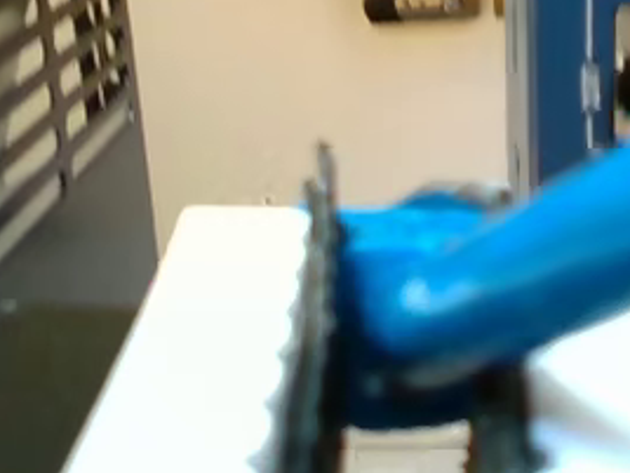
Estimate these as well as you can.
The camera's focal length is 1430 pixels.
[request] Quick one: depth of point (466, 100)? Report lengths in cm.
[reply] 253 centimetres, roughly.
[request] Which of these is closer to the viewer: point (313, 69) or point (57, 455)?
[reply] It looks like point (57, 455) is nearer.
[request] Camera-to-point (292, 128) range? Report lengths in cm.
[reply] That's 258 centimetres.
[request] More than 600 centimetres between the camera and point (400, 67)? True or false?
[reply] False
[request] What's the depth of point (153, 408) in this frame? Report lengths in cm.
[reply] 9 centimetres, roughly.
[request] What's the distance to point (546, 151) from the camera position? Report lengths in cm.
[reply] Depth: 15 centimetres.
